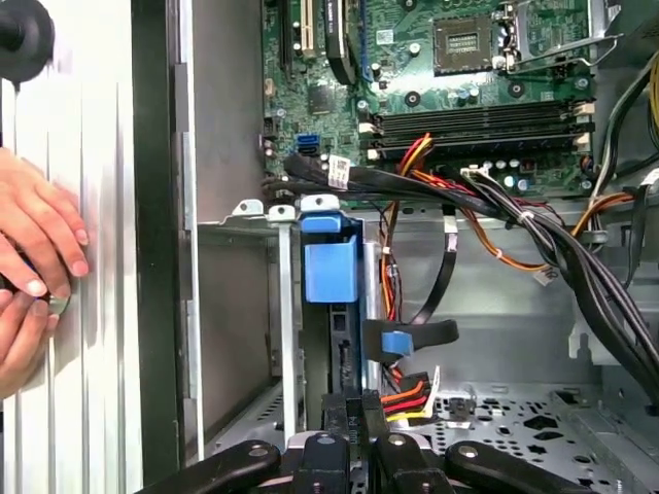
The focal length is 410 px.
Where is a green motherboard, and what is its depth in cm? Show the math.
Location: (436, 72)
Opposite edges: (265, 98), (591, 98)
Span in pixels = 591 - 265 = 326 px
Real span ≈ 24.2 cm
Depth = focal length · real span / span in pixels = 410 · 24.2 / 326 = 30.4 cm
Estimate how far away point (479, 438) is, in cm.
24.6
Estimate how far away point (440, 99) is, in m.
0.307
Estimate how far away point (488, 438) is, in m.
0.246
